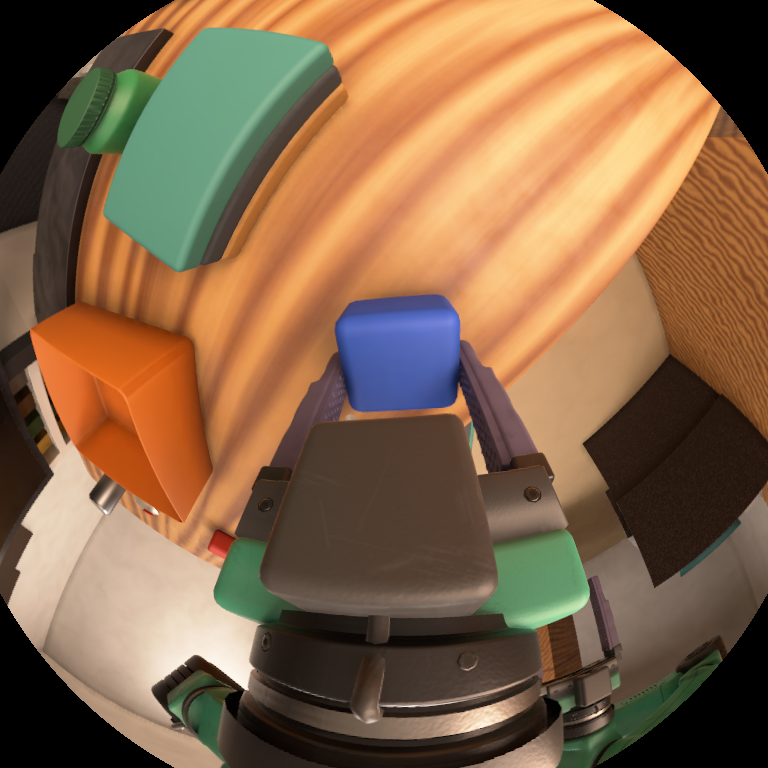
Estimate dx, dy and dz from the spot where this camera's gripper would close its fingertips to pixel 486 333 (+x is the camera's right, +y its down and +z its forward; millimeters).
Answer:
(63, -19, 12)

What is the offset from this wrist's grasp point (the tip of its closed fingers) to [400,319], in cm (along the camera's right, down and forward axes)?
(-0.3, -1.4, -4.5)

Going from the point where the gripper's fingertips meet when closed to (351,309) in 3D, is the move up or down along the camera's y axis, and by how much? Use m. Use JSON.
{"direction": "up", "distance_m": 0.023}

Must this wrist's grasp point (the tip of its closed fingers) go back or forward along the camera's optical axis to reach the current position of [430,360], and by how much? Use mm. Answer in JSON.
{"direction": "back", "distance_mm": 36}

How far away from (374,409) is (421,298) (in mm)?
69

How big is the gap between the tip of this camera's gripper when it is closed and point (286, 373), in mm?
99

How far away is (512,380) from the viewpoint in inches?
7.80

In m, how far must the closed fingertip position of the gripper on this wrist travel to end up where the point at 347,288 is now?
0.059

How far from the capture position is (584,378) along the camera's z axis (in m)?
1.003

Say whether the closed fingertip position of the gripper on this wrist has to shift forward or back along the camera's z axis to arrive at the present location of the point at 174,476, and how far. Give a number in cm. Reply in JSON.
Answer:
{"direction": "forward", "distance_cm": 2.3}

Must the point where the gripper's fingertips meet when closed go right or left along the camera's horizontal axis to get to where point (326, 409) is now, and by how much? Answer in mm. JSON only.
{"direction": "left", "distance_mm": 37}

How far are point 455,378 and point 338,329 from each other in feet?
0.218

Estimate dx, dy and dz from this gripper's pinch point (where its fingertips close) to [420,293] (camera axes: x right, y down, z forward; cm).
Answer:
(1.3, -4.3, 0.0)

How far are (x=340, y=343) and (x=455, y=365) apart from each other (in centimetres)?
6.0

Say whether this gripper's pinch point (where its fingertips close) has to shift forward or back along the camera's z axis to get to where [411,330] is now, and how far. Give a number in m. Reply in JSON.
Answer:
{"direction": "back", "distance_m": 0.044}

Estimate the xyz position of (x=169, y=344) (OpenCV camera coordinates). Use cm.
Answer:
(-18.1, -3.3, 16.9)

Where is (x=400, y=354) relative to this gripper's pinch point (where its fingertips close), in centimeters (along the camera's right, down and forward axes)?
(-0.3, 0.2, -3.7)

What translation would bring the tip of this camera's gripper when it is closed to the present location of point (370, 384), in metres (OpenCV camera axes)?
(-0.018, 0.017, -0.026)

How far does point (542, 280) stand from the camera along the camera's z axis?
0.154m

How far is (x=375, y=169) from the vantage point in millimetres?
125
